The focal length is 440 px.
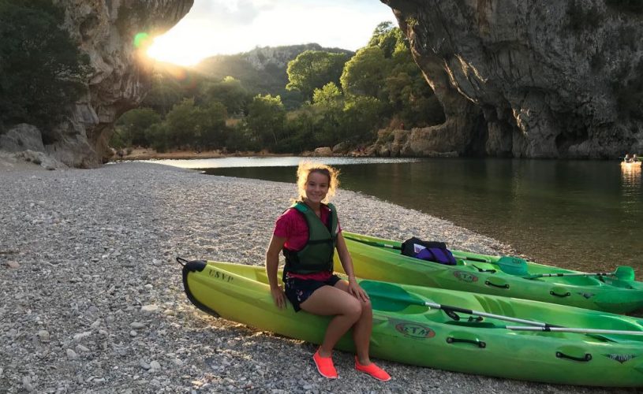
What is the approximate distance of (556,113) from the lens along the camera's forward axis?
42.9 m

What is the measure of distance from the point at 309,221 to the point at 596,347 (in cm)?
301

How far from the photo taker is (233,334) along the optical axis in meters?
4.68

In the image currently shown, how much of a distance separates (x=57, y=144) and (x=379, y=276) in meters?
26.6

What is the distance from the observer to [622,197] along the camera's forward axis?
17094 mm

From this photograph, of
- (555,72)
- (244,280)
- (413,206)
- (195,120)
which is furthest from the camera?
(195,120)

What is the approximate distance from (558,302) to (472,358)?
8.39 feet

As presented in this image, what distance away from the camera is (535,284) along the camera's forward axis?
6113 mm

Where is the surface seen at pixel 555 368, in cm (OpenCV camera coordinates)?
(222, 163, 414)

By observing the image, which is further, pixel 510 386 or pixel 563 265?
pixel 563 265

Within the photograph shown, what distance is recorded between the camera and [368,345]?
4227mm

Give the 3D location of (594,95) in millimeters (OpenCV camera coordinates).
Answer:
(24652, -9156, 39469)

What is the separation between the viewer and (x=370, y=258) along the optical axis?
6555 mm

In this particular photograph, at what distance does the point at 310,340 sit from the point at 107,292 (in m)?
2.64

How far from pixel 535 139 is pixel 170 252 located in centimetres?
4447

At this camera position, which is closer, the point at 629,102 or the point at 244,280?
the point at 244,280

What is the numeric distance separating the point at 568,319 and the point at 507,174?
80.7ft

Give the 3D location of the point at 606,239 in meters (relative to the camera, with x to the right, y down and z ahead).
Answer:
(6.89, 1.02, 10.58)

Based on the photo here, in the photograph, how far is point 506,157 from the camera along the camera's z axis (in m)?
47.6

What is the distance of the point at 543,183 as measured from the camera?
2255 cm

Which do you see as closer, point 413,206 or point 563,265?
point 563,265

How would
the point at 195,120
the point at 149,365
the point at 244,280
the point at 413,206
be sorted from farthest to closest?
1. the point at 195,120
2. the point at 413,206
3. the point at 244,280
4. the point at 149,365

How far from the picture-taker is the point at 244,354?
4219 mm
